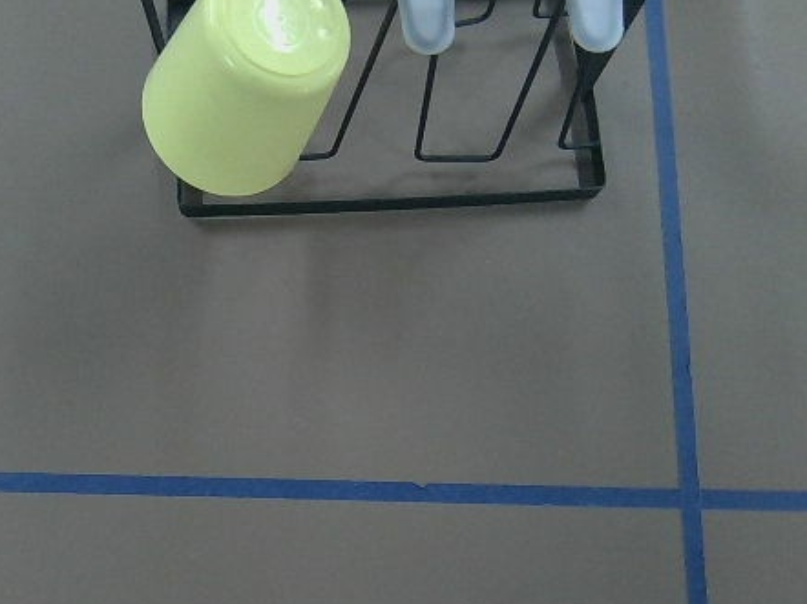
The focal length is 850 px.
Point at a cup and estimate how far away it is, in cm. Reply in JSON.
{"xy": [241, 81], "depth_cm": 30.3}
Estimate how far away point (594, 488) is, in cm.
42.8
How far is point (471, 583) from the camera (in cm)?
42.1
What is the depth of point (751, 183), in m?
0.46
